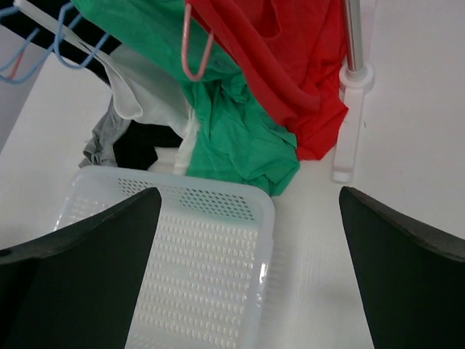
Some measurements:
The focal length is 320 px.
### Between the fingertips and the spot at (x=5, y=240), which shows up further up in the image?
The fingertips are further up in the image.

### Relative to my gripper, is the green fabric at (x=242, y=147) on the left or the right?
Left, that's it.

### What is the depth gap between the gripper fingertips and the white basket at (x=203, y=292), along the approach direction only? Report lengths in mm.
About 68 millimeters, forward only.

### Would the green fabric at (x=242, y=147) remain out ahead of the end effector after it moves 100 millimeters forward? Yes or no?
yes

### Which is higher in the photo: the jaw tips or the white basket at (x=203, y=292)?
The jaw tips are higher in the photo.

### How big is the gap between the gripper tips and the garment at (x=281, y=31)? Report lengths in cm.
My estimate: 33.9 centimeters.

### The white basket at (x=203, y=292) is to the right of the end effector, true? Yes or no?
no

